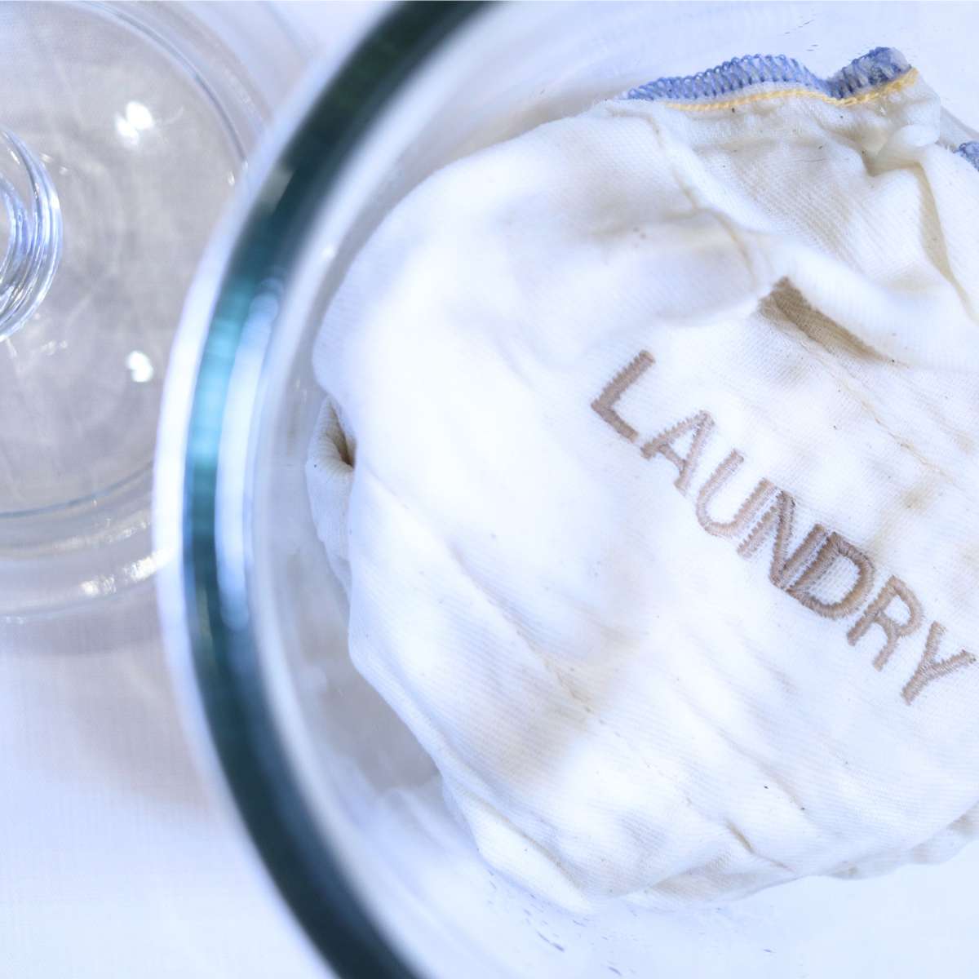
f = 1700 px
i need the depth for the blue stitched edge seen at <777, 72>
In metres, please. Leave out the unit.
Answer:
0.300
Checking: how far is the yellow stitching seen at <798, 93> from my camera right now? In metres, please. Leave out the unit.
Answer:
0.300
